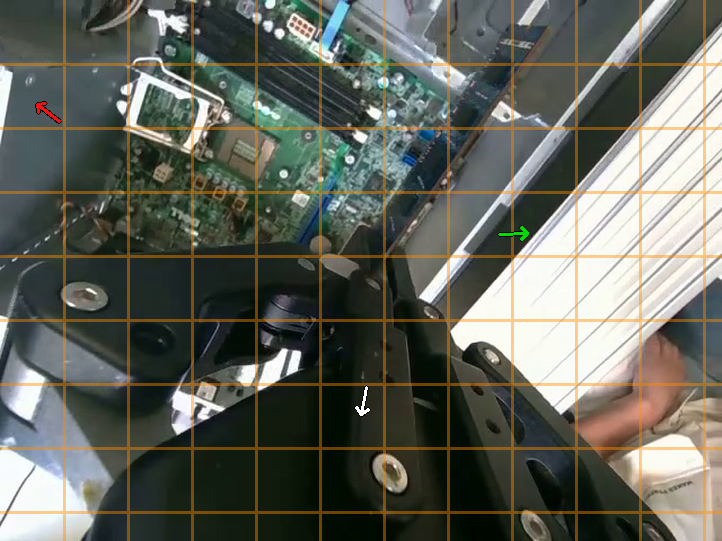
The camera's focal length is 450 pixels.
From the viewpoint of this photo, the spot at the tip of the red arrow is 24 centimeters away.
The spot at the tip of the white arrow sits 7 centimeters from the camera.
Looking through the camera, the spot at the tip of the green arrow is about 23 centimeters away.
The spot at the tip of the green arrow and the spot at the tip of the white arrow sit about 19 centimeters from each other.
